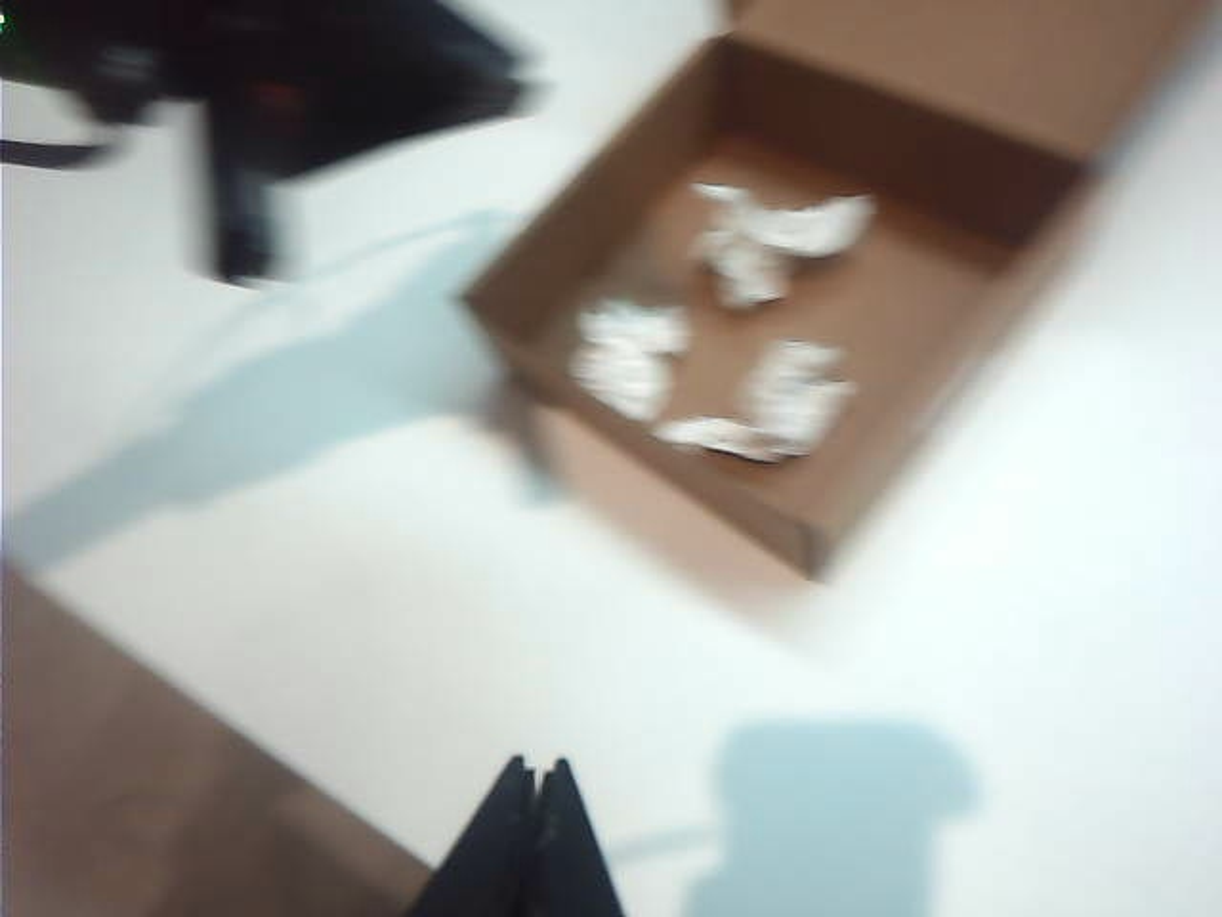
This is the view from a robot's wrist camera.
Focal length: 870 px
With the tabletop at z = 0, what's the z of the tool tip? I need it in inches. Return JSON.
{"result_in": 10.0}

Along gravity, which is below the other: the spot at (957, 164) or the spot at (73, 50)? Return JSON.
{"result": "spot at (957, 164)"}

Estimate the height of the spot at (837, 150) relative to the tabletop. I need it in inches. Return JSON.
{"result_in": 0.6}

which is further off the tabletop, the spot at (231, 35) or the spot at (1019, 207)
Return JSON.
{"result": "spot at (231, 35)"}

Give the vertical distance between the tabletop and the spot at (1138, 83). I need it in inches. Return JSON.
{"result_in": 2.5}

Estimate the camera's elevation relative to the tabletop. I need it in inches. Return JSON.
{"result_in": 13.8}

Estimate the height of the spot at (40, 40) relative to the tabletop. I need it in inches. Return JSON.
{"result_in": 10.3}

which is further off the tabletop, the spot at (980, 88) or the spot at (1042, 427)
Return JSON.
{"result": "spot at (980, 88)"}

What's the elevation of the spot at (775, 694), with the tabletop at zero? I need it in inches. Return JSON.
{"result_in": 0.0}

